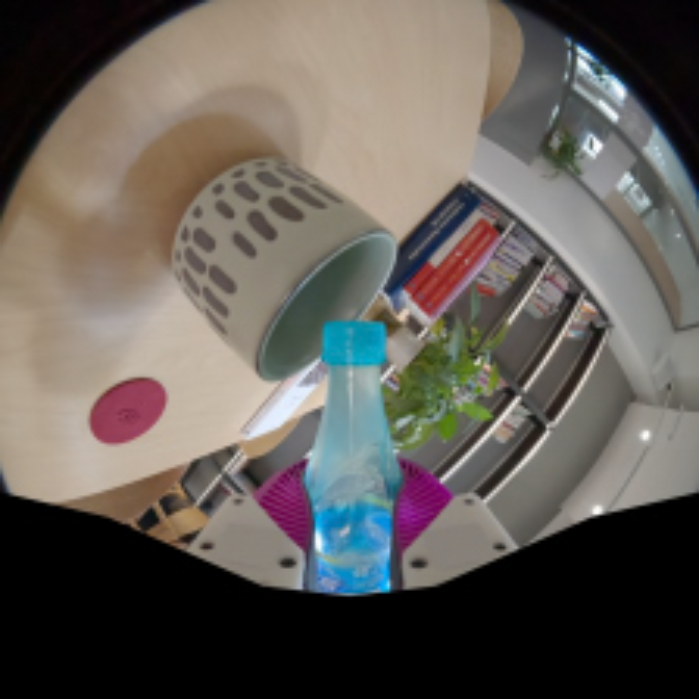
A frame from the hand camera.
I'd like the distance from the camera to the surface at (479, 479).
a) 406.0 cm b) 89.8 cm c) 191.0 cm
c

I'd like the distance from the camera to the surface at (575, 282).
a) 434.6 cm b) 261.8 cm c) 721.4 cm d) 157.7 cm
d

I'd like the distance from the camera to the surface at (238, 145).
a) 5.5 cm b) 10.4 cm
b

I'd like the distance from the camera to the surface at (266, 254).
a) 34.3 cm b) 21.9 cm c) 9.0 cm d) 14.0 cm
c

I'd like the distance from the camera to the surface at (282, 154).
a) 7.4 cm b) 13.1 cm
b

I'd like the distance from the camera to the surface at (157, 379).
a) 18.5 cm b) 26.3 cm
a

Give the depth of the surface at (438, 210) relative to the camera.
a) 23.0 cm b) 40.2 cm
b

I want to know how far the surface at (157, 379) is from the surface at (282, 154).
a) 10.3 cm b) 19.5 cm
b

